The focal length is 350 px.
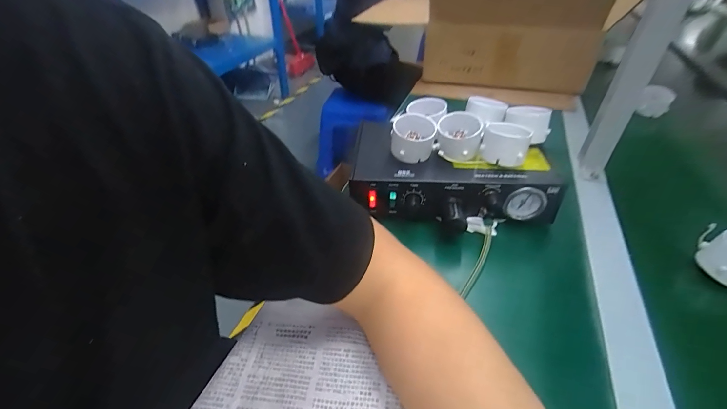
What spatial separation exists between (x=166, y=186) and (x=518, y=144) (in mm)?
333

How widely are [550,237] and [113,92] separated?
42.8cm

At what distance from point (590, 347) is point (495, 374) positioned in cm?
26.0

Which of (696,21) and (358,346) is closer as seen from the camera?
(358,346)

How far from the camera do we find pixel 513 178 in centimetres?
38.8

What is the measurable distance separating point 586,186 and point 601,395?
261 millimetres

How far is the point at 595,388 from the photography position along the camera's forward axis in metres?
0.398

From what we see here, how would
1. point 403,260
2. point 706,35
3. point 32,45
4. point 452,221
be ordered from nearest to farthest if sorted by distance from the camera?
point 32,45
point 403,260
point 452,221
point 706,35

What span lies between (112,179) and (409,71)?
1.474m

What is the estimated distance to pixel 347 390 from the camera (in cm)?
27.2

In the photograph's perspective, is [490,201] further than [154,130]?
Yes

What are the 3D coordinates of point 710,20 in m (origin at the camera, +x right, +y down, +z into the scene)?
(1.527, -0.811, 1.538)

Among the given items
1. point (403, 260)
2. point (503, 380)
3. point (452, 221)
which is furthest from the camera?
point (452, 221)

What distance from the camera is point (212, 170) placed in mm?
209

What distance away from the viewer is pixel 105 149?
0.577ft

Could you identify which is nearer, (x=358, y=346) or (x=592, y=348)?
(x=358, y=346)

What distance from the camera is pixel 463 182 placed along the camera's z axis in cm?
38.6

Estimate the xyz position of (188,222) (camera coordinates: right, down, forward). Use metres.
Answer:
(-0.107, 0.011, 0.213)

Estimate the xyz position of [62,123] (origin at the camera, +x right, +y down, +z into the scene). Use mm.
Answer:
(-143, -38, 165)

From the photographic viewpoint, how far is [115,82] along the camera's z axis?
0.584ft

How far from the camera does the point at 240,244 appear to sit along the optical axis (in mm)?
230

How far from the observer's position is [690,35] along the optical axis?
1628 mm

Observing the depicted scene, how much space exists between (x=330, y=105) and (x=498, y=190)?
1.165m
